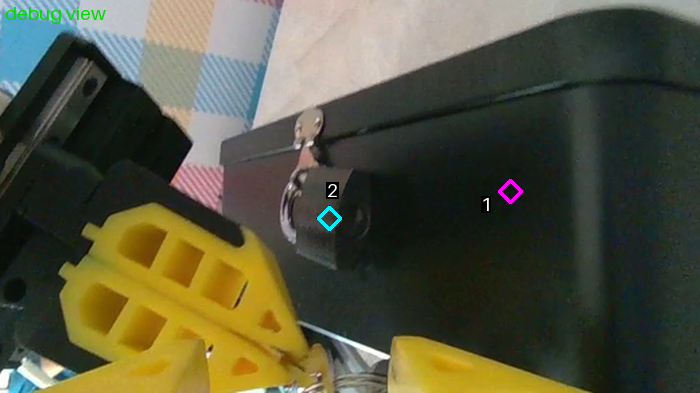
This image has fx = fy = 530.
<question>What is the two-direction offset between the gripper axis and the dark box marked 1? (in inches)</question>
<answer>Right 1.9 in, then up 0.5 in.</answer>
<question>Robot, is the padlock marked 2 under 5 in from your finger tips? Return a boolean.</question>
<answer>True</answer>
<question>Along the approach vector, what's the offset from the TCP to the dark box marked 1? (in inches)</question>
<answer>1.5 in.</answer>
